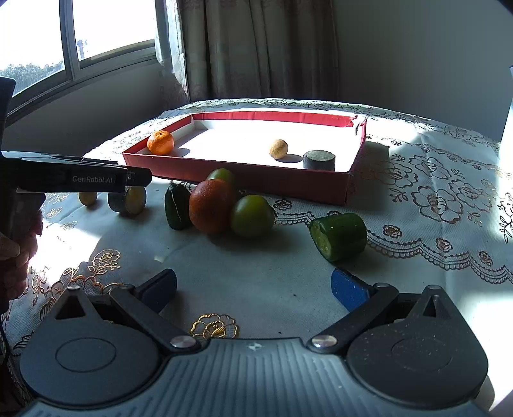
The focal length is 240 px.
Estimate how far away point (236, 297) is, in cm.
15.0
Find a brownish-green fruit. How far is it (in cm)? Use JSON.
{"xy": [252, 215], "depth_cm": 18.1}
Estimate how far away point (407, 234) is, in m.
0.174
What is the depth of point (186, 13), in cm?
58.7
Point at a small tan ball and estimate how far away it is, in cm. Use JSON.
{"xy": [278, 149], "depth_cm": 29.1}
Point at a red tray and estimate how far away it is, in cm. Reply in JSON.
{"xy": [246, 133], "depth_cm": 38.3}
